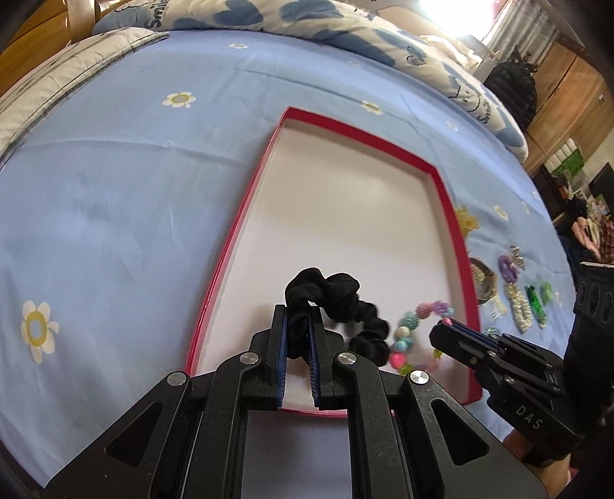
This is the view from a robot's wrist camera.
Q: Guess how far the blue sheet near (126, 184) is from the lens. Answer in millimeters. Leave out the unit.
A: 163
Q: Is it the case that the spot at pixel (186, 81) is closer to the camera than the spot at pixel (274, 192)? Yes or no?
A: No.
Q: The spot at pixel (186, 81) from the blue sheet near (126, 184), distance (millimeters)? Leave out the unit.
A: 228
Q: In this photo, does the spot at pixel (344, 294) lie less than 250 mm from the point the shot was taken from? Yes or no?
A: Yes.
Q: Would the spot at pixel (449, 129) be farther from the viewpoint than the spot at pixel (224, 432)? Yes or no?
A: Yes.
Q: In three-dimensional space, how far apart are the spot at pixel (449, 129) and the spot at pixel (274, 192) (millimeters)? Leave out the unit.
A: 565
